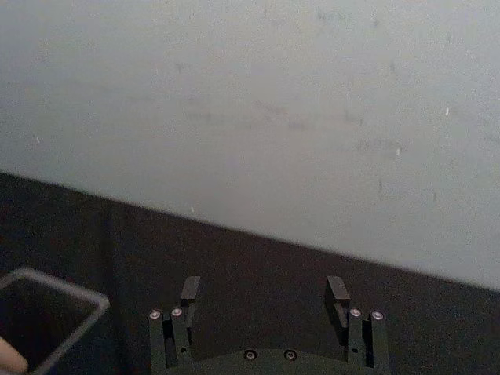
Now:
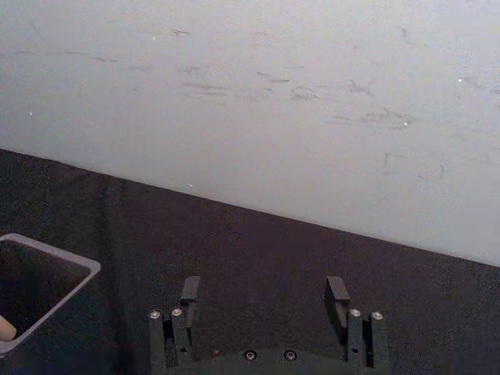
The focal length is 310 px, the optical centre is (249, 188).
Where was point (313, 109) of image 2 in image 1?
[309, 137]
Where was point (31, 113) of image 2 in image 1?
[37, 140]
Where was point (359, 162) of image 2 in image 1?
[355, 187]
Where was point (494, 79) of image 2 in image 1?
[479, 110]
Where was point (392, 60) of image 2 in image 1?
[383, 92]
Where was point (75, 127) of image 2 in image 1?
[80, 153]
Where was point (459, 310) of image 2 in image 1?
[456, 334]
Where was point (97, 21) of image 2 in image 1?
[104, 55]
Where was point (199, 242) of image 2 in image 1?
[200, 267]
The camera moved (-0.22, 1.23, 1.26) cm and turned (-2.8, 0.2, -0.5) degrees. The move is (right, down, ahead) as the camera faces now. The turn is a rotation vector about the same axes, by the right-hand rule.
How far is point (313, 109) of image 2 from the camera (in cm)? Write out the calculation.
In image 1: (309, 137)
Lens distortion: small
Corrected for the turn = (309, 137) rotated by (2.8, -0.2, 0.5) degrees = (309, 122)
Parallax in y = 122 - 109 = 13 px
Pixels from centre = 122 - 188 = -66 px
Depth = (focal length × move down - pixels from centre × move ahead) / parallax = (310 × 1.23 - (-66) × 1.26) / 13 = (381.3 - (-83.16)) / 13 = 464.46 / 13 = 35.7 cm
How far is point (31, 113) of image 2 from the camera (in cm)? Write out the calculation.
In image 1: (37, 140)
Lens distortion: small
Corrected for the turn = (37, 140) rotated by (2.8, -0.2, 0.5) degrees = (34, 122)
Parallax in y = 122 - 113 = 9 px, too small to triangulate
Depth ≈ 49.5 cm
